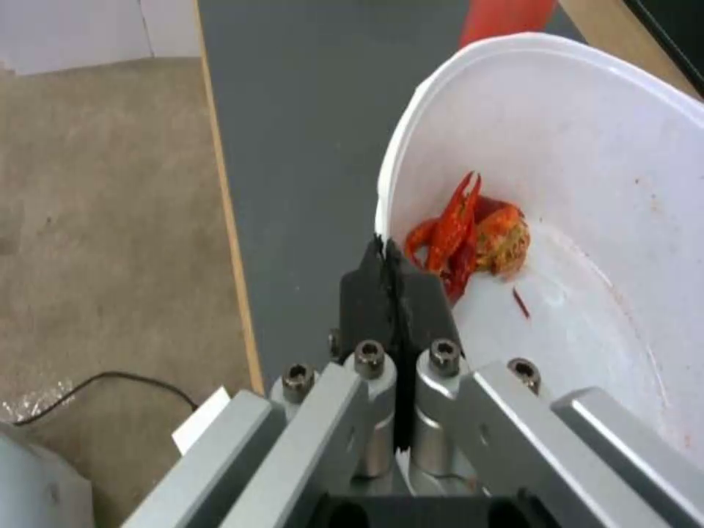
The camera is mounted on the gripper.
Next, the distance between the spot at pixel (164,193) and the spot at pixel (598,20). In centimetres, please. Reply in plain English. 105.5 centimeters or so.
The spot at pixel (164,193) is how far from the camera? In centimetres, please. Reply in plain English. Its depth is about 104.4 centimeters.
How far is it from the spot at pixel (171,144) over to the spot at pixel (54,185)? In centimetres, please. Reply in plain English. Looks like 32.2 centimeters.
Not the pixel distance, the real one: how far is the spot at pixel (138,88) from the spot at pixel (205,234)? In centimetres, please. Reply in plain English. About 50.4 centimeters, straight-line.
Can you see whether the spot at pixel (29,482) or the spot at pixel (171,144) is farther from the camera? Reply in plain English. The farther one is the spot at pixel (171,144).
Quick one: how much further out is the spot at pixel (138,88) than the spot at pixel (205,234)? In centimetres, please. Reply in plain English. 16.4 centimeters.
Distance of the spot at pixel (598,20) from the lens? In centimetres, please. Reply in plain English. Maybe 41.0 centimeters.
